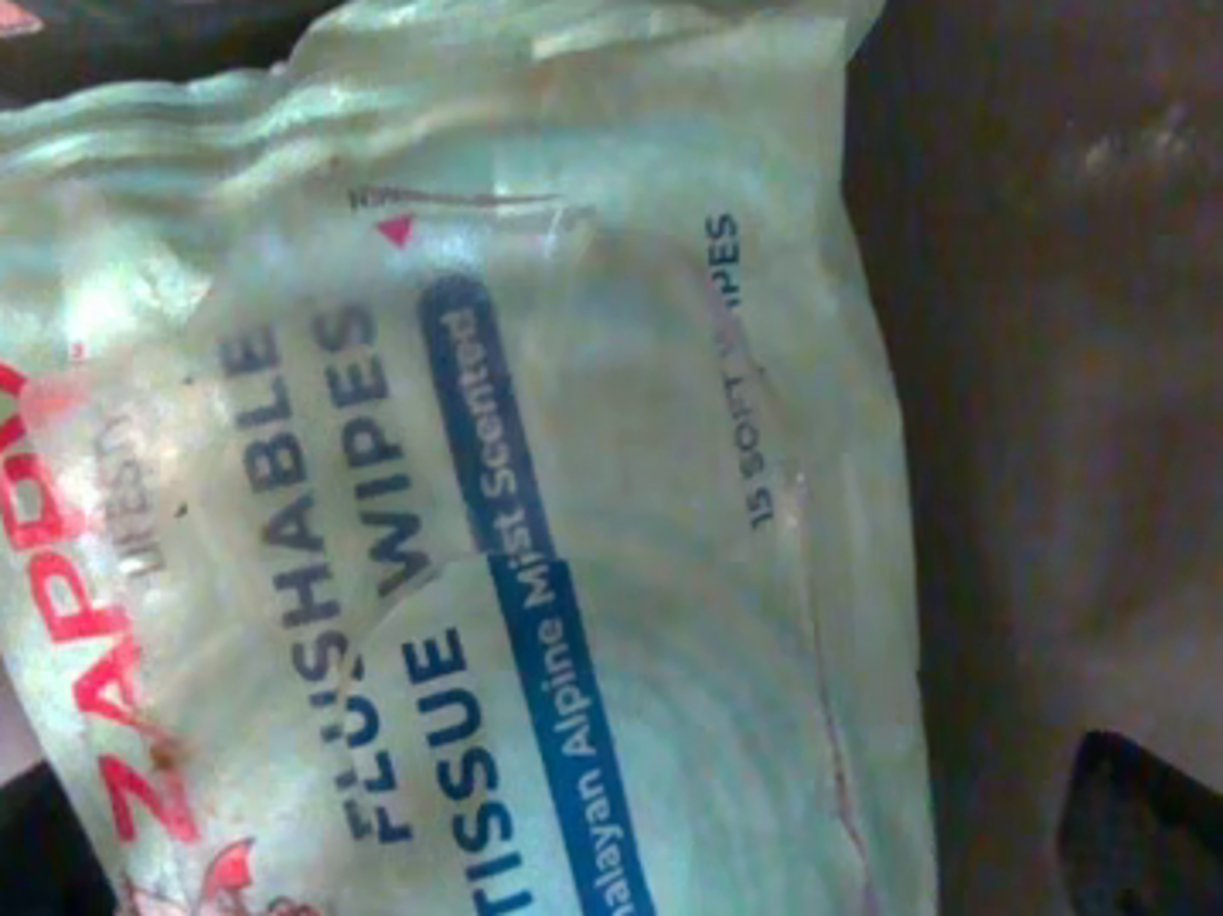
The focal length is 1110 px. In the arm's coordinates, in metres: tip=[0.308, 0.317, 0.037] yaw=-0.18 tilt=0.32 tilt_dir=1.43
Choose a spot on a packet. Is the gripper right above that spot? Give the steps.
Packet: pixel (366, 342)
Spot straight below the gripper: (588, 806)
Error right in the image ~ -0.014 m
Error up in the image ~ 0.041 m
Image right, in the arm's axes = (cos(yaw), sin(yaw)) = (cos(-0.18), sin(-0.18)) = (0.984, -0.179)
Image up, in the arm's axes = (-sin(yaw), cos(yaw)) = (0.179, 0.984)
Move = error right * image right + error up * image up = -0.014 * (0.984, -0.179) + 0.041 * (0.179, 0.984) = (-0.006, 0.043) m
Goal = tip + move = (0.308, 0.317) + (-0.006, 0.043) = (0.302, 0.360) m
Length of the move = sqrt((-0.006)**2 + 0.043**2) = 0.043 m
Lined up (within 0.02 m)? 0.043 >= 0.02, so no
